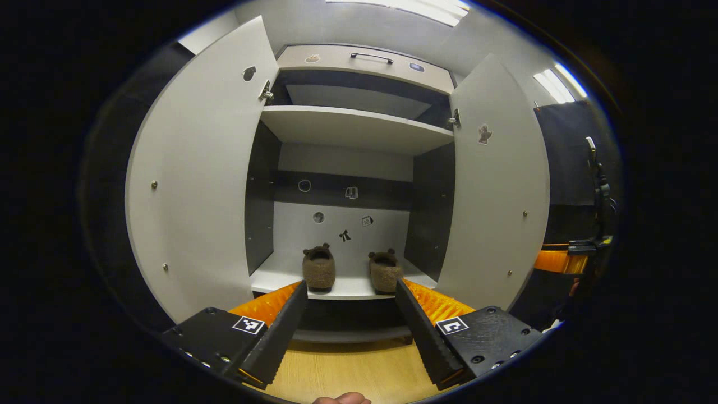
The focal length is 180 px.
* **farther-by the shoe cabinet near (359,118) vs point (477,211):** 2 inches
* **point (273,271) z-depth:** 17 inches
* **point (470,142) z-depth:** 13 inches
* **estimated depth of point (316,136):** 20 inches
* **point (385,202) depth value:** 25 inches
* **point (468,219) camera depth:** 13 inches
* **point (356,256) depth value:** 25 inches
